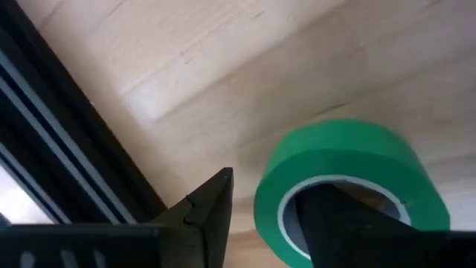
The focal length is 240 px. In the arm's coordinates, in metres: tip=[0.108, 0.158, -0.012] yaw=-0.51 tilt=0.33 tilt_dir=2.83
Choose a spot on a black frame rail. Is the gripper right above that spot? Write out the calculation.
Black frame rail: pixel (67, 149)
Where the gripper would land: (262, 178)
Error right in the picture ≈ -0.103 m
Error up in the picture ≈ 0.006 m
Picture right, in the arm's axes = (cos(yaw), sin(yaw)) = (cos(-0.51), sin(-0.51)) = (0.873, -0.488)
Picture up, in the arm's axes = (-sin(yaw), cos(yaw)) = (0.488, 0.873)
Move = error right × picture right + error up × picture up = -0.103 × (0.873, -0.488) + 0.006 × (0.488, 0.873) = (-0.087, 0.056) m
Target = tip + move = (0.108, 0.158) + (-0.087, 0.056) = (0.021, 0.214) m
Distance to move = √((-0.087)² + 0.056²) = 0.103 m
Lined up (within 0.02 m)? 0.103 ≥ 0.02, so no
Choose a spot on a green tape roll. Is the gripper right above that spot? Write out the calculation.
Green tape roll: pixel (349, 179)
Where the gripper would land: (262, 178)
Error right in the picture ≈ 0.033 m
Error up in the picture ≈ 0.019 m
Picture right, in the arm's axes = (cos(yaw), sin(yaw)) = (cos(-0.51), sin(-0.51)) = (0.873, -0.488)
Picture up, in the arm's axes = (-sin(yaw), cos(yaw)) = (0.488, 0.873)
Move = error right × picture right + error up × picture up = 0.033 × (0.873, -0.488) + 0.019 × (0.488, 0.873) = (0.038, 0.000) m
Target = tip + move = (0.108, 0.158) + (0.038, 0.000) = (0.146, 0.158) m
Distance to move = √(0.038² + 0.000²) = 0.038 m
Lined up (within 0.02 m)? 0.038 ≥ 0.02, so no
